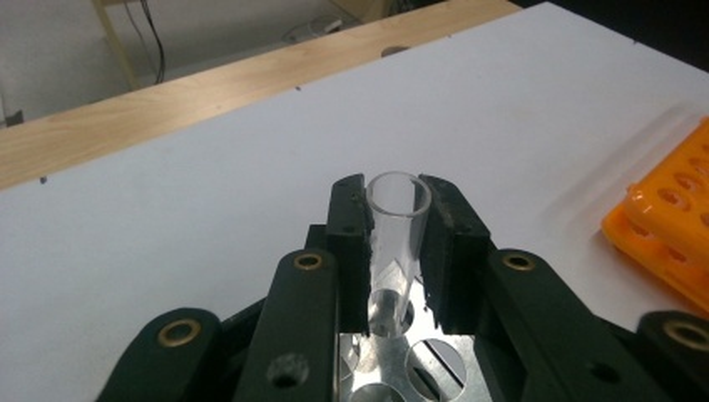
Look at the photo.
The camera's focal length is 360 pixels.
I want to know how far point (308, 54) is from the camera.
About 40.5 centimeters
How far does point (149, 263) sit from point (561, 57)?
About 43.7 centimeters
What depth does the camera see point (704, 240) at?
About 18.4 centimeters
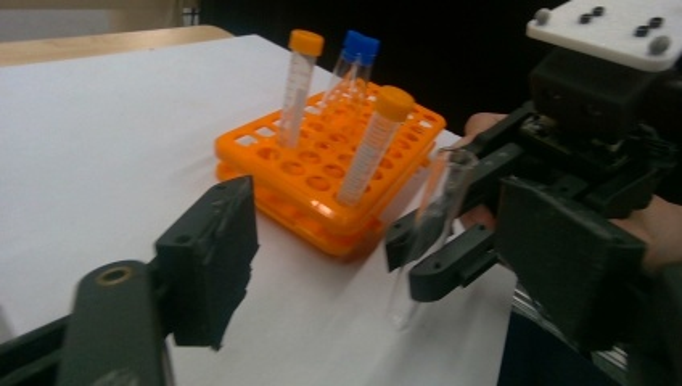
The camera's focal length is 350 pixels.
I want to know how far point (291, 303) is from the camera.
About 22.5 centimeters
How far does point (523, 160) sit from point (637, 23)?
About 7.1 centimeters
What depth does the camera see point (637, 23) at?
About 14.2 centimeters
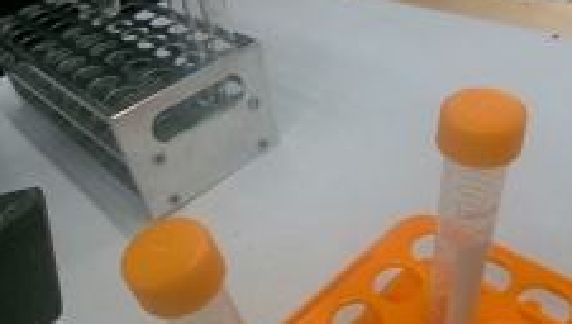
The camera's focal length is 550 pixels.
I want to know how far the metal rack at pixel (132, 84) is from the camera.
About 31.3 centimeters
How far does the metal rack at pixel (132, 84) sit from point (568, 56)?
About 29.7 centimeters
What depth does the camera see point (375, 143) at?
About 35.4 centimeters
